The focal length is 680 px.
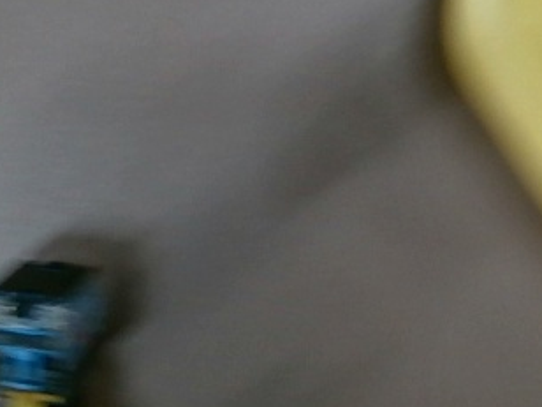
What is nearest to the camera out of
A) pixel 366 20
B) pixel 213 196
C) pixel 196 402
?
pixel 366 20

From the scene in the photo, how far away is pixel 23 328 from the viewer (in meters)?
0.223

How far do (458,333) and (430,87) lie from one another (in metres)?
0.089

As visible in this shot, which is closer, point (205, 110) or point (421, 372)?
point (205, 110)

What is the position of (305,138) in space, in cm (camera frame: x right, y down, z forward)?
(1.1, -2.2, 23.0)

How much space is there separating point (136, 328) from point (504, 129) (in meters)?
0.148

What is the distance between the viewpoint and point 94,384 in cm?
26.4

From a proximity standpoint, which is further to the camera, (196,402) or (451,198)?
(196,402)

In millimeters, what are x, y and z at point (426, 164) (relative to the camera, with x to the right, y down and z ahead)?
(52, -13, 228)

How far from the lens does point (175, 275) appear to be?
248 millimetres

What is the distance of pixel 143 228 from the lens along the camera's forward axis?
0.244m

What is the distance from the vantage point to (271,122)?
0.752ft

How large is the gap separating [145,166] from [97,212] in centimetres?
2.5

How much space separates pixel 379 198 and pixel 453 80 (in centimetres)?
4.6

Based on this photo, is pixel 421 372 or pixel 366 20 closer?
pixel 366 20

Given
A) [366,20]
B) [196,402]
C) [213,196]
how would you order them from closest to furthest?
[366,20] → [213,196] → [196,402]

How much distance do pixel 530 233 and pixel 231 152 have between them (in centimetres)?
10.5

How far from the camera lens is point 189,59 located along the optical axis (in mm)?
226

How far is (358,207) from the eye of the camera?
0.235 metres

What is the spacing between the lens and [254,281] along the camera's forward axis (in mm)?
246

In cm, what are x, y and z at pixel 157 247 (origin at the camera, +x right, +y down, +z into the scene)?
(-4.1, 1.6, 24.6)

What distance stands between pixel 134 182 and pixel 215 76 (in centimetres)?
4.7

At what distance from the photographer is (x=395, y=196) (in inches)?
9.15
